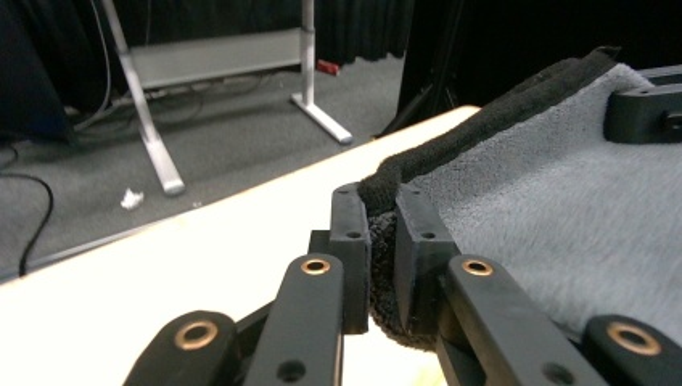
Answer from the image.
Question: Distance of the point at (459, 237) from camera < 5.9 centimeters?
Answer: No.

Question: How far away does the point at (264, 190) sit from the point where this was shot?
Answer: 37.5 centimeters.

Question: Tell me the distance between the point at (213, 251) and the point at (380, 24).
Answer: 218.1 centimeters.

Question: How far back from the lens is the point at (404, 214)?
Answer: 8.9 centimeters.

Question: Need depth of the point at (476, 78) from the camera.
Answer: 131.8 centimeters.

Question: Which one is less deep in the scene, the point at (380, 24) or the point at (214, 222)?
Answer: The point at (214, 222).

